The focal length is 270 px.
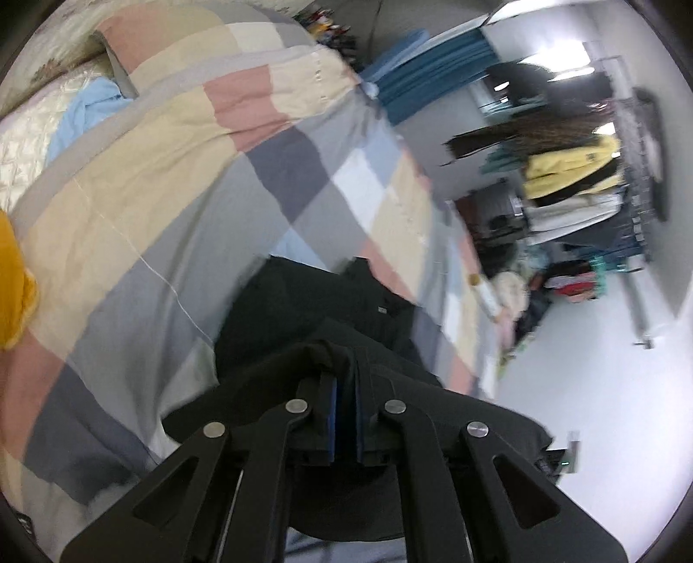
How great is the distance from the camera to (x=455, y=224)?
1.024 meters

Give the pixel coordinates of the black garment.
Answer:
[329,303]

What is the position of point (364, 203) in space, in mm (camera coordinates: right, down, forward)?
(51, -195, 620)

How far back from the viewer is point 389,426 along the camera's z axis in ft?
0.221

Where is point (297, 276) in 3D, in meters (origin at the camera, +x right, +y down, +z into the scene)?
(-0.066, -0.013, 0.383)

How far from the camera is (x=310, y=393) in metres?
0.083

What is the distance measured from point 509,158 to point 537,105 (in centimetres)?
47.8

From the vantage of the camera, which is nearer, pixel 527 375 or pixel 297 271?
pixel 297 271

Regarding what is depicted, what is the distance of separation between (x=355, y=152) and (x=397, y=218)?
21.5 cm

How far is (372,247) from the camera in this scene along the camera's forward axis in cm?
60.9

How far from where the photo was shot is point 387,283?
62.3cm

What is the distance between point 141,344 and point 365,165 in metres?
0.635

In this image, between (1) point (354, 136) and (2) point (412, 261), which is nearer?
(1) point (354, 136)

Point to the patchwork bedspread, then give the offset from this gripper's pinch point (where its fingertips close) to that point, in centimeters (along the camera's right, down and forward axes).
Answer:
[182, 182], offset (-21.4, -17.1, 16.0)

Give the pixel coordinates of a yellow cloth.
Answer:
(13, 295)

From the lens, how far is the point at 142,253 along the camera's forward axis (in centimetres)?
24.2

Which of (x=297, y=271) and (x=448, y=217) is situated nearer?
(x=297, y=271)

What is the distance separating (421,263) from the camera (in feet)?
2.481

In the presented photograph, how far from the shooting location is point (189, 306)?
279 millimetres

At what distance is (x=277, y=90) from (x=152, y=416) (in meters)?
0.618
